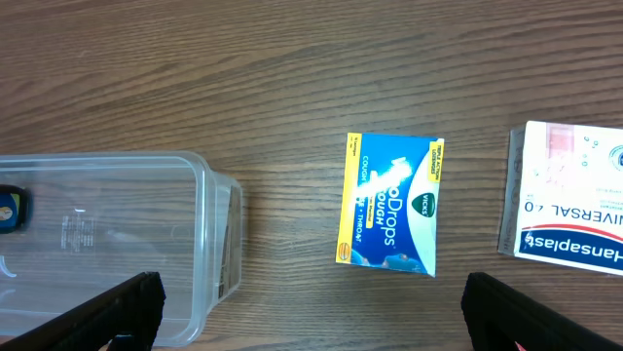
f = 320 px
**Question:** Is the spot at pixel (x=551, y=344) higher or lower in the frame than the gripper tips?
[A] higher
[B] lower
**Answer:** B

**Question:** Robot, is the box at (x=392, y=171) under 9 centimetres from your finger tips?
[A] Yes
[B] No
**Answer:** B

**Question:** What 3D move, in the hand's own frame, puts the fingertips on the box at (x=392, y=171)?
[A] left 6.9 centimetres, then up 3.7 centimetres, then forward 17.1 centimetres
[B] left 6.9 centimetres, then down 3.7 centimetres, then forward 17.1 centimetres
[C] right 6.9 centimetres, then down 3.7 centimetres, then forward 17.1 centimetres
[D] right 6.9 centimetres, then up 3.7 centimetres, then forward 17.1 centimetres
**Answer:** C

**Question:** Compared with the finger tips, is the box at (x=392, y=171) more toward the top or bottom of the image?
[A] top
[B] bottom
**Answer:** A

